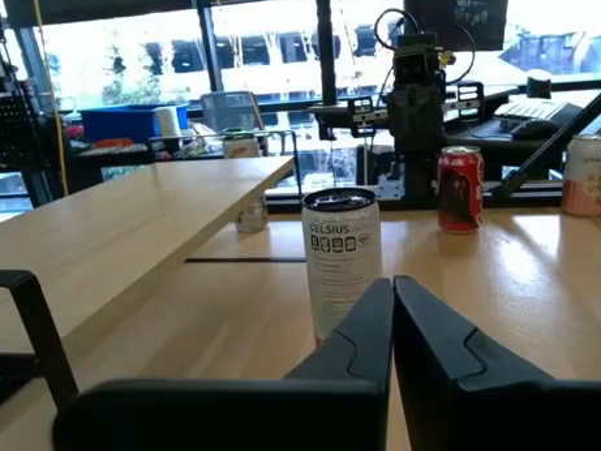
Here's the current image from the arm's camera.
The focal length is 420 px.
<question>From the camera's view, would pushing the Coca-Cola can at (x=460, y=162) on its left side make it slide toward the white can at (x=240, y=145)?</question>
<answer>no</answer>
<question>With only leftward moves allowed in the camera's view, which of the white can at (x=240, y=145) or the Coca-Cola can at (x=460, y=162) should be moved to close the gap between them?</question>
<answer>the Coca-Cola can</answer>
